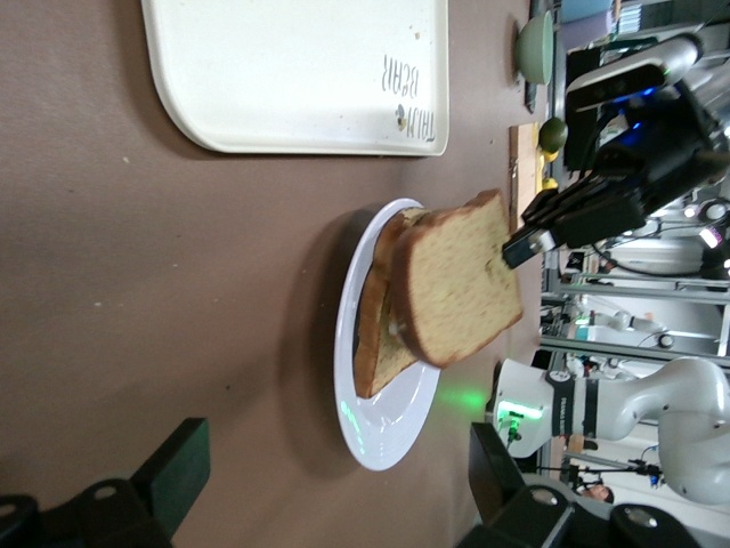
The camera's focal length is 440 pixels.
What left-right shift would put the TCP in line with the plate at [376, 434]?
right: 17 mm
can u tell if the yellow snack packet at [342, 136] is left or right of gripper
no yellow snack packet in this image
